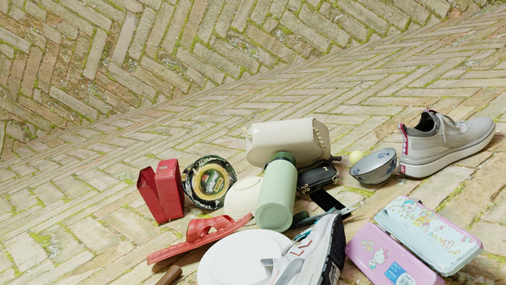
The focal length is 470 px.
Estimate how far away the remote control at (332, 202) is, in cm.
101.6
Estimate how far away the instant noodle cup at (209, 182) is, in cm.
122.2
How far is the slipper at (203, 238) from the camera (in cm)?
99.4
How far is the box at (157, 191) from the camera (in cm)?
124.8
